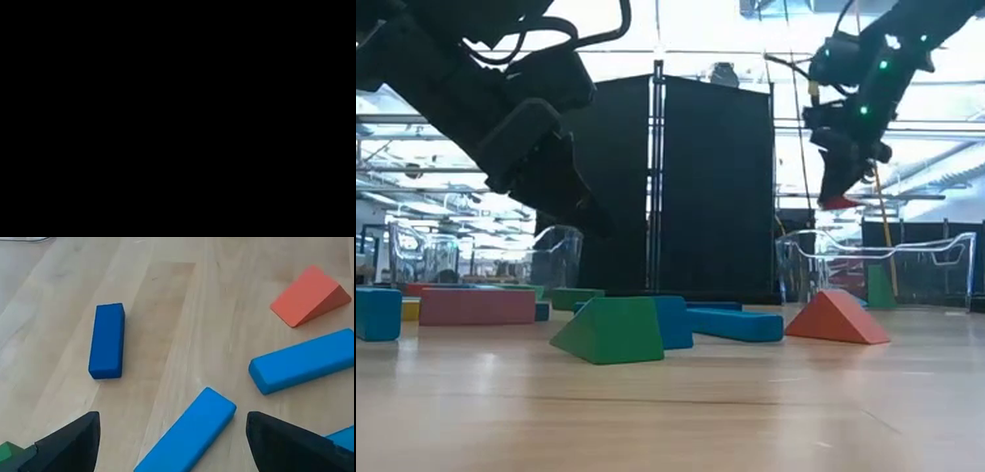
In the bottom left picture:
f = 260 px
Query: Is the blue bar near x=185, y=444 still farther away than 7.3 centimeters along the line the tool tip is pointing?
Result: no
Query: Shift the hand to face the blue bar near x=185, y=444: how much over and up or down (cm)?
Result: The move is 1.4 centimeters to the right and 3.6 centimeters down.
